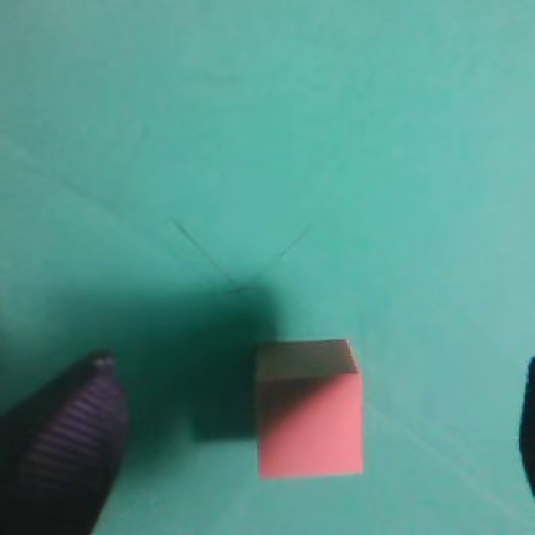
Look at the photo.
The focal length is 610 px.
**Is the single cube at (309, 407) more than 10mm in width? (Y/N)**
Y

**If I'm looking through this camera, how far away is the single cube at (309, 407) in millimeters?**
174

